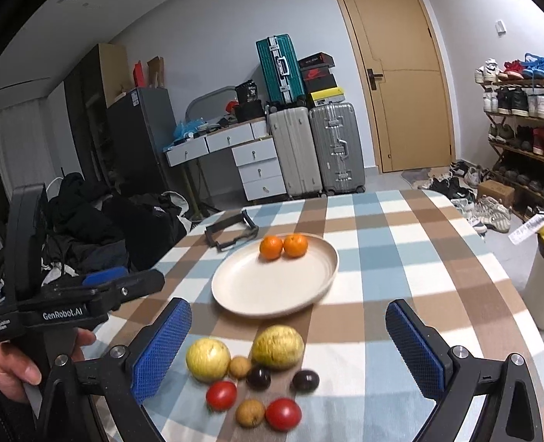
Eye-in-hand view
> Compare the depth of the point at (144, 152) and the point at (480, 260); which is closer to the camera?
the point at (480, 260)
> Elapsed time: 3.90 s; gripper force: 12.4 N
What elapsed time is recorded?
3.90 s
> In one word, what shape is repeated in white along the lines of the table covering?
Hearts
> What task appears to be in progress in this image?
Small round items appear to be being gathered into the large dish.
> depth from camera for the cream plate at (274, 289)
0.33 metres
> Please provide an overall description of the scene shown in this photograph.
A table with a patterned covering stands in a room, holding a large pale oval dish with two small orange items and several round fruit- or vegetable-like items in front of it. Black gripper fingers enter from the lower edges, and part of a hand is visible at the left. Suitcases, a set of drawers, a closed door and shelves of shoes appear in the background.
> What's the camera depth reading for the point at (372, 414)?
0.14 metres
> For this image, determine the depth of the point at (271, 94).
1.64 metres
